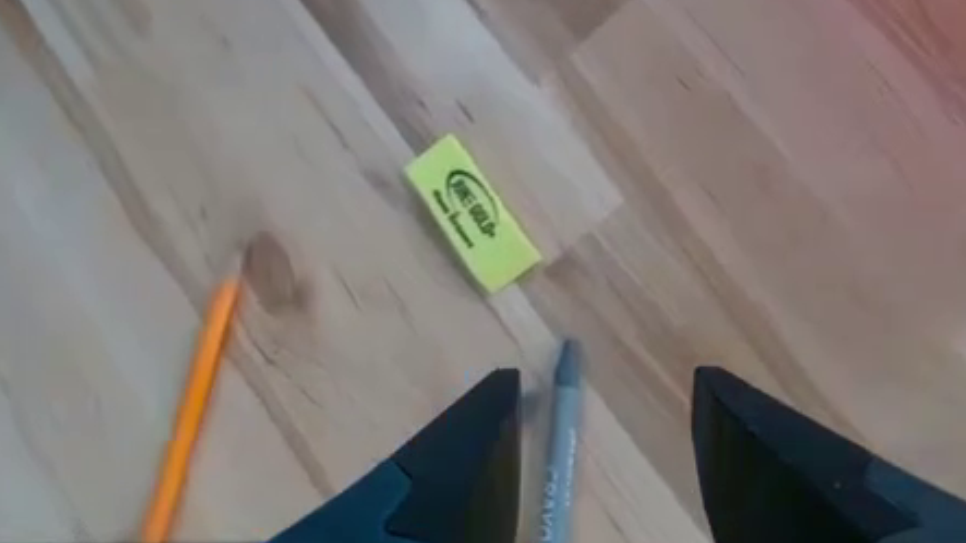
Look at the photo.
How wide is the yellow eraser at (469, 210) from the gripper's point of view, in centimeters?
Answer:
approx. 2.0 centimeters
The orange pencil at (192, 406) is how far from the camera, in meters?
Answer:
approx. 0.241 meters
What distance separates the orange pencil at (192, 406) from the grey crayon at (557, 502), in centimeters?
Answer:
approx. 12.9 centimeters
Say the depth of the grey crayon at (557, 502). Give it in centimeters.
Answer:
approx. 21.4 centimeters
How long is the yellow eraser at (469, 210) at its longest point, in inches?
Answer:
approx. 2.0 inches
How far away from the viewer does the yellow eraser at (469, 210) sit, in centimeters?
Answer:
approx. 22.4 centimeters
